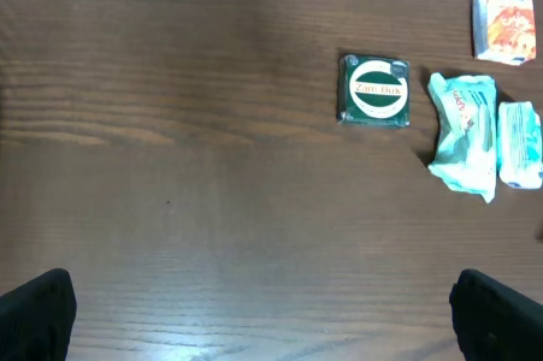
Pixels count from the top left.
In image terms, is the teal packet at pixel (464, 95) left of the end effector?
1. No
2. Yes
1
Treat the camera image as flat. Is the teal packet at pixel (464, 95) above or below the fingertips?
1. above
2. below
1
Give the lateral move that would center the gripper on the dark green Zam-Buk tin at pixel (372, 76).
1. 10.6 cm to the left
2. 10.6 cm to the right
2
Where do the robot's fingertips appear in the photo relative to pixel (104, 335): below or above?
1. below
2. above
2
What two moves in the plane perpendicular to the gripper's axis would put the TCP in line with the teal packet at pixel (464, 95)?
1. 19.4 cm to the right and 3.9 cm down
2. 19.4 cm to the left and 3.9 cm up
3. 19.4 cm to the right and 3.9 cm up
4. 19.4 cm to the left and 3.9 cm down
1
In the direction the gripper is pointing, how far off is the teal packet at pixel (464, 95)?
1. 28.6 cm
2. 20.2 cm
1
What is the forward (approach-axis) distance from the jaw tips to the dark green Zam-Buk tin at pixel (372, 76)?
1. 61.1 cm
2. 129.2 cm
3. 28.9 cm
3
